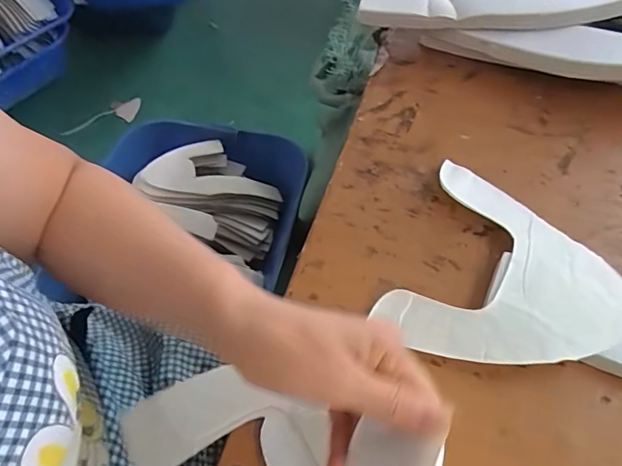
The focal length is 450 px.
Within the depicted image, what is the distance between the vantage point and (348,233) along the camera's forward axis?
400mm

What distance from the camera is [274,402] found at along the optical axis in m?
0.32

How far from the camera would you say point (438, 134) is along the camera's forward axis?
45.1 cm

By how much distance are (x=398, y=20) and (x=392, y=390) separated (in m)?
0.40

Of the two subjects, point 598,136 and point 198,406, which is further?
point 598,136

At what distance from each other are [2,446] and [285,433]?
163 mm

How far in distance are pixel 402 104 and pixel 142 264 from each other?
311 millimetres

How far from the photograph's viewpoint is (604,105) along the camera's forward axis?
45.6cm

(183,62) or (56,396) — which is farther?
(183,62)

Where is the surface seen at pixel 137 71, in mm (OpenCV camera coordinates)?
(-576, -539, 1526)

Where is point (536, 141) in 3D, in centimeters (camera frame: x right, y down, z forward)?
(22.3, -9.1, 44.2)

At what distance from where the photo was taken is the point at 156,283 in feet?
1.00

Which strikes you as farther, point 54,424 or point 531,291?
point 531,291

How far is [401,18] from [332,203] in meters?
0.23

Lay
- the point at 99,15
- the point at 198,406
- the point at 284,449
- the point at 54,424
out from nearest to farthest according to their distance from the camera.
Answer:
the point at 54,424
the point at 284,449
the point at 198,406
the point at 99,15

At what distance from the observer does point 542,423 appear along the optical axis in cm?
30.7

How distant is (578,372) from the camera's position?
324mm

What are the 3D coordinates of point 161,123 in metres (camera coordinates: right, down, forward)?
(-0.399, -0.294, 1.229)

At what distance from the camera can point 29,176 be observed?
33.4 centimetres

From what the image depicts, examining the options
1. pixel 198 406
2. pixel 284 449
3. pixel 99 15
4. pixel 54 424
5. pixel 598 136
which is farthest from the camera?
pixel 99 15

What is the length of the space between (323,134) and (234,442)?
1.05 metres

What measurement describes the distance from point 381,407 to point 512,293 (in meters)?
0.16

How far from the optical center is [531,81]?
1.602ft
